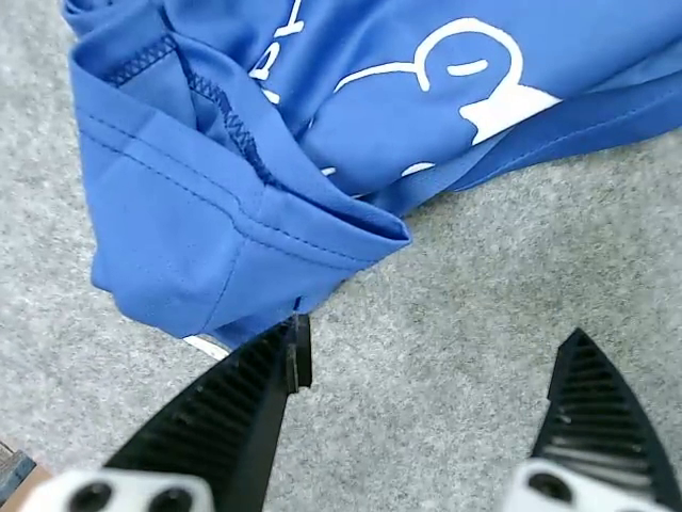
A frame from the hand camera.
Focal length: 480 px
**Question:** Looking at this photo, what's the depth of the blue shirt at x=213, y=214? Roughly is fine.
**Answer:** 0.14 m

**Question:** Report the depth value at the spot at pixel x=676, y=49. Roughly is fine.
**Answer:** 0.14 m

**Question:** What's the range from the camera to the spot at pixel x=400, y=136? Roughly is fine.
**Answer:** 0.14 m

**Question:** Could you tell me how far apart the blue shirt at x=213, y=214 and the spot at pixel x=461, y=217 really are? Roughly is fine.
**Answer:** 0.10 m

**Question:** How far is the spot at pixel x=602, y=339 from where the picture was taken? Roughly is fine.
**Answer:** 0.21 m

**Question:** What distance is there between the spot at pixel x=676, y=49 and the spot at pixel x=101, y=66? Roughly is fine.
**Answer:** 0.16 m

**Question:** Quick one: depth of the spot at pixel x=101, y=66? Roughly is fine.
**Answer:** 0.14 m

